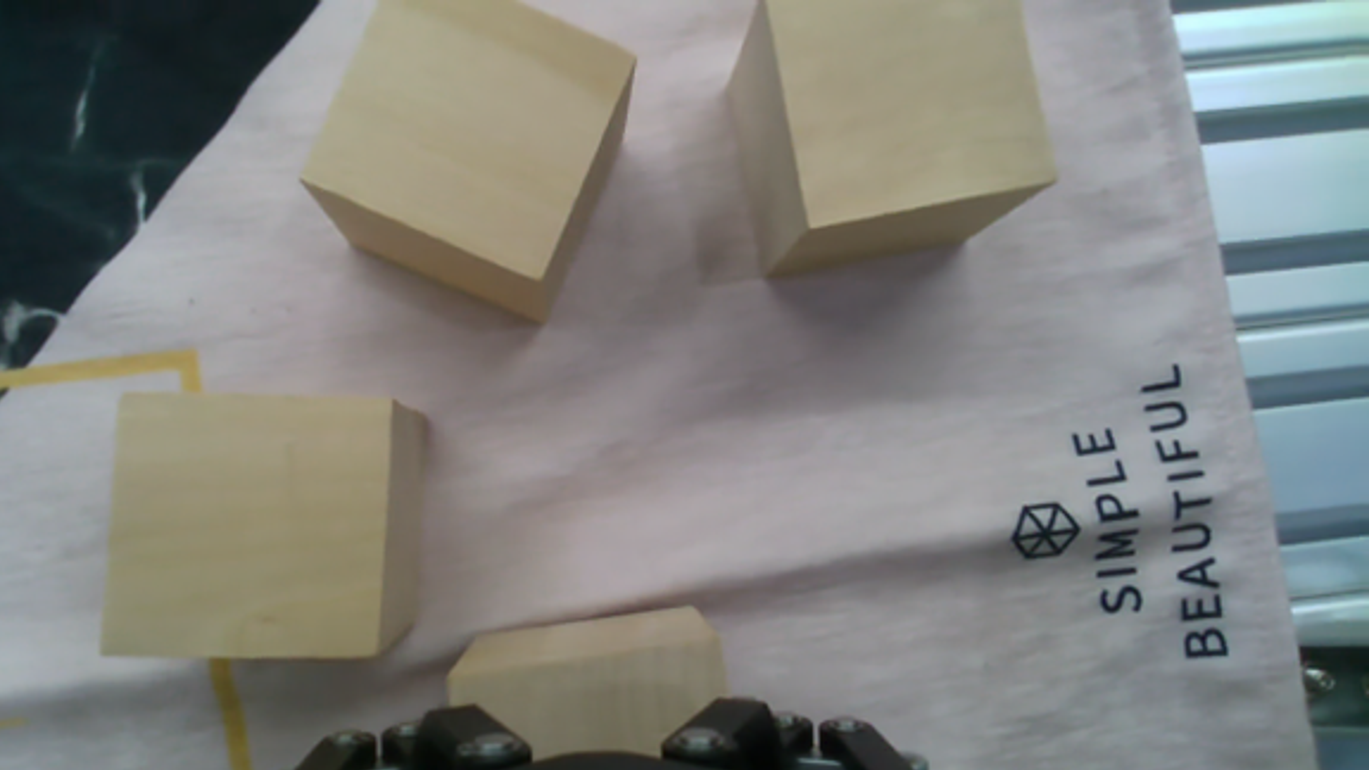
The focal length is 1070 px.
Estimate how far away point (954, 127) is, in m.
0.253
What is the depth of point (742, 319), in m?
0.305
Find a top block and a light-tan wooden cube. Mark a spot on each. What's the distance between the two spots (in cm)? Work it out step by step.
Top block: at (885, 105), depth ≈ 25.2 cm
Light-tan wooden cube: at (590, 685), depth ≈ 21.4 cm
Gap across the image ≈ 14.4 cm
Depth gap = 25.2 − 21.4 = 3.8 cm
Distance = √(gap across the image² + depth gap²) = √(14.4² + 3.8²) = 14.9 cm
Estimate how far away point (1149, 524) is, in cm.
30.1
